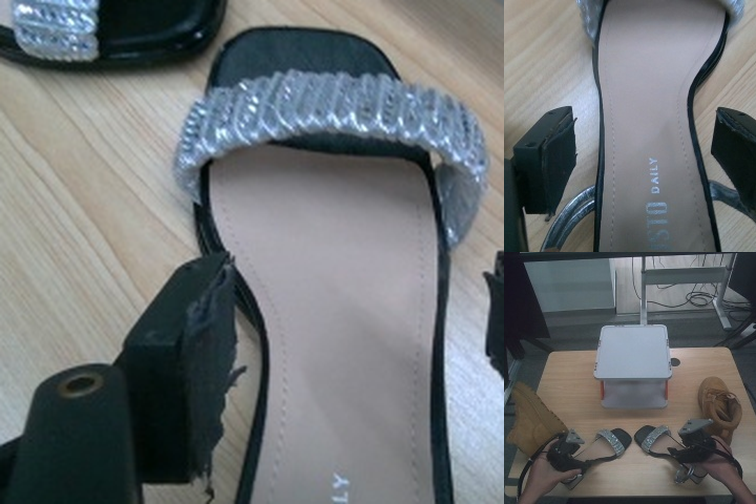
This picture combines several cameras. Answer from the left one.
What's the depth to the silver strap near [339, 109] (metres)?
Its depth is about 0.148 metres.
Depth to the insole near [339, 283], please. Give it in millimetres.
Roughly 160 millimetres from the viewpoint.
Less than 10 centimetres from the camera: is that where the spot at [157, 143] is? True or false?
False.
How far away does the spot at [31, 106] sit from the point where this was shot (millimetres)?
Its depth is about 218 millimetres.
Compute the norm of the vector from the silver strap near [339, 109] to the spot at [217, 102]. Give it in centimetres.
Looks like 4.3 centimetres.
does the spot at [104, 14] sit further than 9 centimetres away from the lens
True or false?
True.
